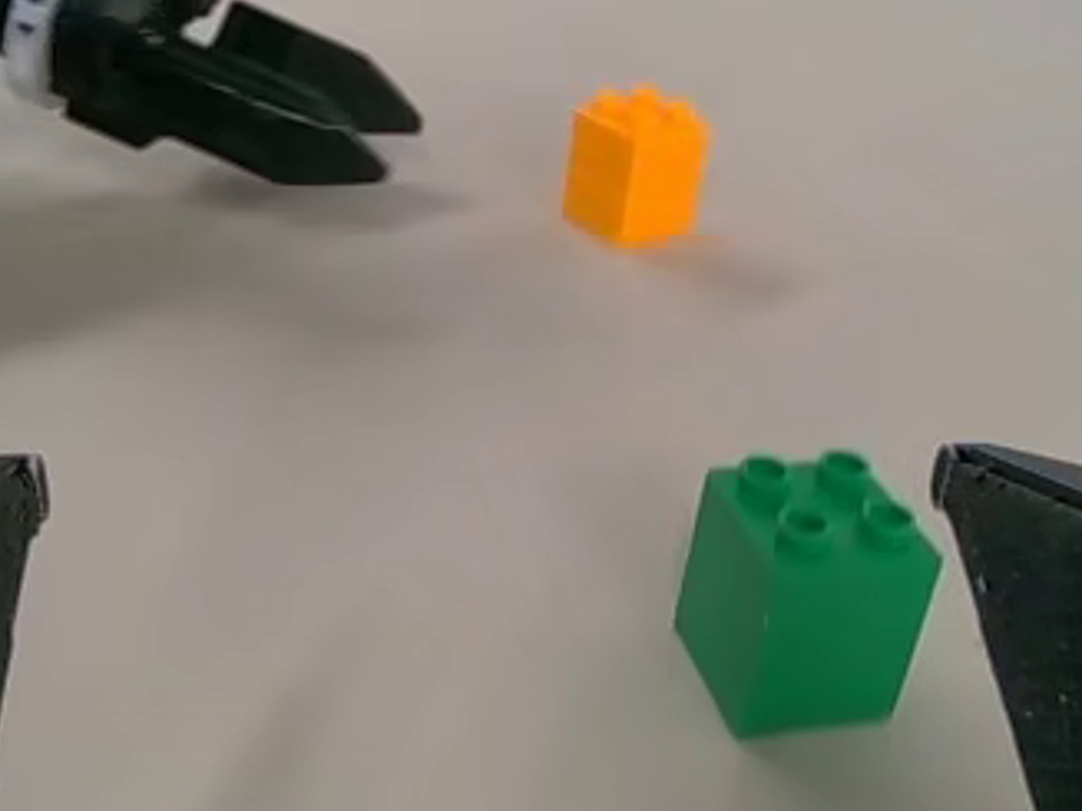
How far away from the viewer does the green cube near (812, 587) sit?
21.4 cm

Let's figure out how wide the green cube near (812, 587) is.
4.7 cm

